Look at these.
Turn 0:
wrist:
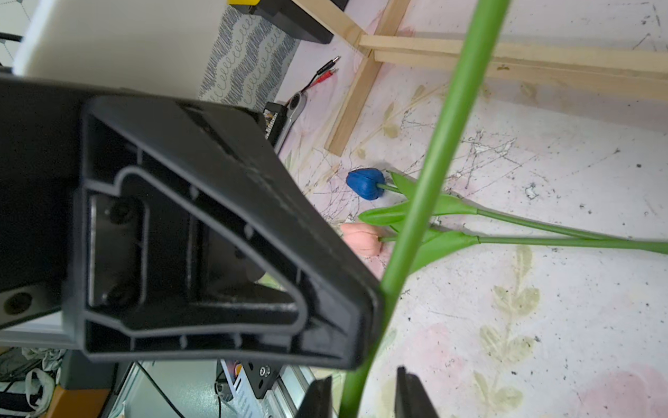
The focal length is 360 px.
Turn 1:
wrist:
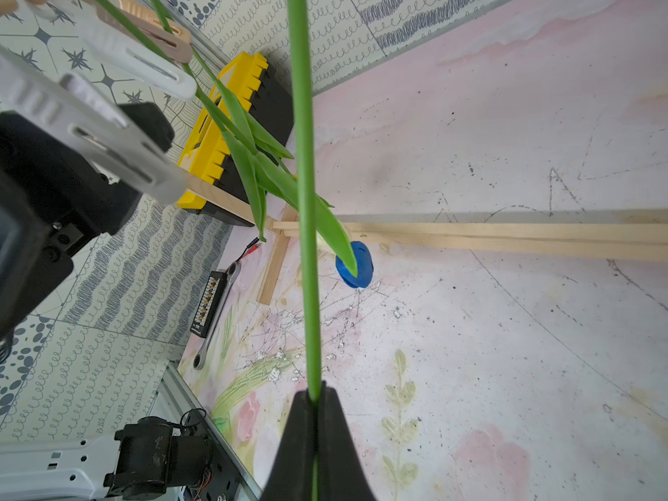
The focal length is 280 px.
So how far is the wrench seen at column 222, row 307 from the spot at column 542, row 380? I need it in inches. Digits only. 22.2
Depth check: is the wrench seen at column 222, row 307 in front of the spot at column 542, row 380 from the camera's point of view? No.
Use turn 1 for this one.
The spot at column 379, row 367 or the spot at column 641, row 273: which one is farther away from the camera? spot at column 379, row 367
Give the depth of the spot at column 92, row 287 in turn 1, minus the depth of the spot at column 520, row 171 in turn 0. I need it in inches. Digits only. 11.1
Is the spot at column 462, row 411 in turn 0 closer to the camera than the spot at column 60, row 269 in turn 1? No.
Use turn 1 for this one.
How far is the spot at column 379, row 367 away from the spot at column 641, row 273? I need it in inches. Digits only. 9.3
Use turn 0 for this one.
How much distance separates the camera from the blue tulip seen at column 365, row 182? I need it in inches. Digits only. 15.0
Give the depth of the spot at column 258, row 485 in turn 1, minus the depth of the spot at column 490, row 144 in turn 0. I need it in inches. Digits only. 2.9
